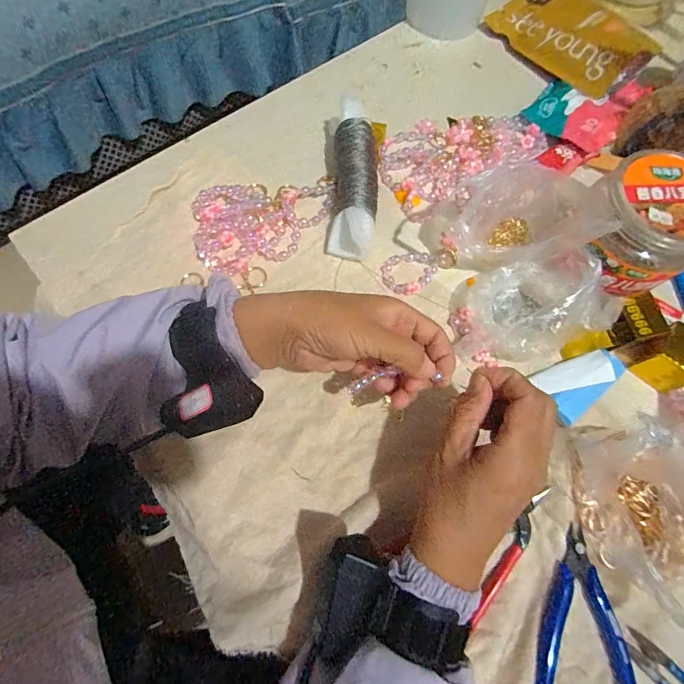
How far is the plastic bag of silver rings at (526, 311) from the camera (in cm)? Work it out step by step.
Edges: (456, 354), (623, 300)
Actual size: about 16.0 cm
Size in pixels = sqrt((623 - 456)^2 + (354 - 300)^2) = 176 px
Focal length: about 400 px
Depth = focal length * actual size / size in pixels = 400 * 16.0 / 176 = 36.4 cm
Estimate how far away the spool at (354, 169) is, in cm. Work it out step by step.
Edges: (360, 103), (348, 260)
Actual size: about 16.6 cm
Size in pixels = sqrt((360 - 348)^2 + (260 - 103)^2) = 157 px
Depth = focal length * actual size / size in pixels = 400 * 16.6 / 157 = 42.3 cm
